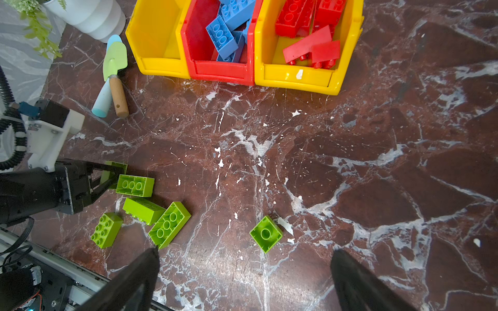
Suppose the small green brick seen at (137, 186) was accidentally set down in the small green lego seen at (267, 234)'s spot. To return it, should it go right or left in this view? Left.
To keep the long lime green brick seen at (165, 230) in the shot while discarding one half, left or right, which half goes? Right.
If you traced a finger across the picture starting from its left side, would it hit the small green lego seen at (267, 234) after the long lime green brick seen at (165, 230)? Yes.
